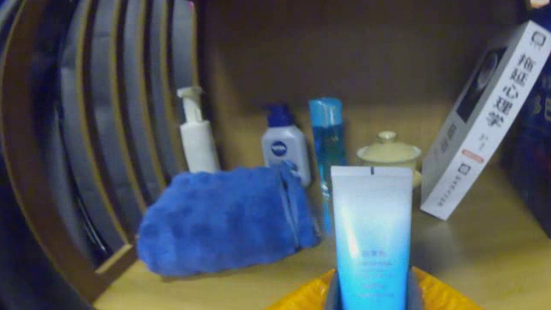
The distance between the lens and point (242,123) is 0.45 m.
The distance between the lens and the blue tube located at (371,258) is 0.11 m.
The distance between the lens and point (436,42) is 0.33 m.
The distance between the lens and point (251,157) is 0.46 m.
